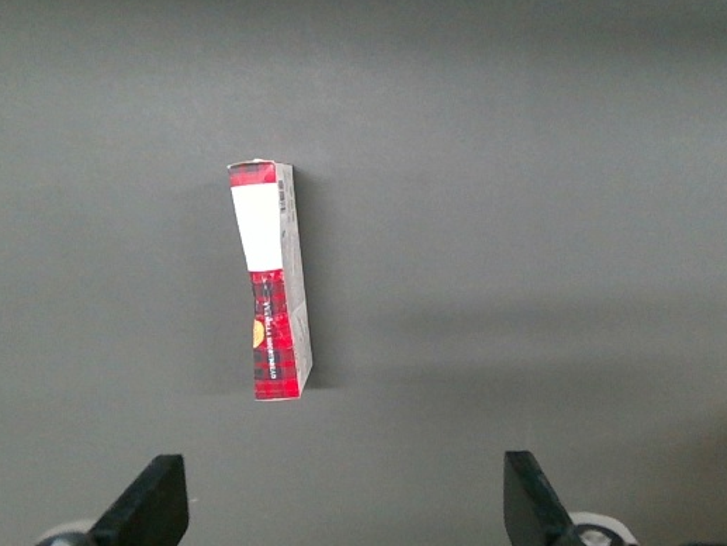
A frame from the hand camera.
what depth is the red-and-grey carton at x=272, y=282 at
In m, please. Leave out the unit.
0.473
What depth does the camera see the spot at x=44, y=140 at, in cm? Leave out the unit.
53.2
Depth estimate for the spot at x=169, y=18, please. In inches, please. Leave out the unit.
20.0
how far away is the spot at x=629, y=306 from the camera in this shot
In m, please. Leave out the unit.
0.545
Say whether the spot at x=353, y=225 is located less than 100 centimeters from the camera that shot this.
yes
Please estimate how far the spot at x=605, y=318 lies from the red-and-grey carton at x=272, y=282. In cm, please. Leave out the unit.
33.6
